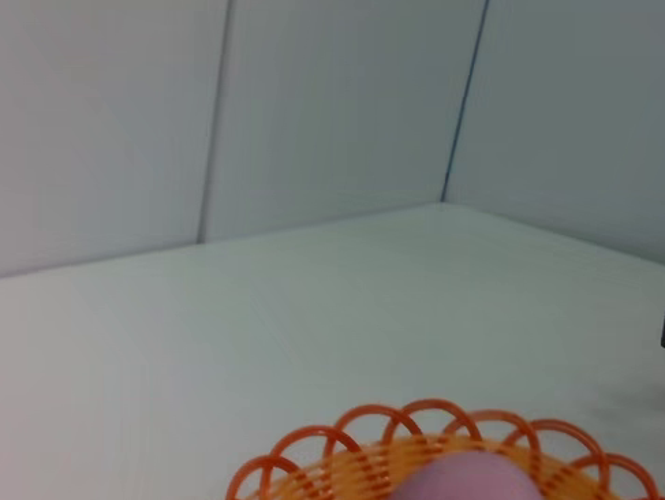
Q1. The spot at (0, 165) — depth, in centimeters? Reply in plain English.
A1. The camera is separated from the spot at (0, 165) by 45.7 centimeters.

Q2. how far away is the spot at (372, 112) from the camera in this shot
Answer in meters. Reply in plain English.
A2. The depth of the spot at (372, 112) is 0.720 meters.

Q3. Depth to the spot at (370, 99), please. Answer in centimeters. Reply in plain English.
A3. Measured from the camera, the spot at (370, 99) is 71.2 centimeters away.

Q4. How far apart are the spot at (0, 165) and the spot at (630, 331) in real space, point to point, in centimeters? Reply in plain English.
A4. The 3D distance between the spot at (0, 165) and the spot at (630, 331) comes to 42.4 centimeters.

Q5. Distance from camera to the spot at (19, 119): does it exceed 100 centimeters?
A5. no

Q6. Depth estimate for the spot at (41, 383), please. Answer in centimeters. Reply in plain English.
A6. Along the camera's viewing axis, the spot at (41, 383) is 37.4 centimeters out.

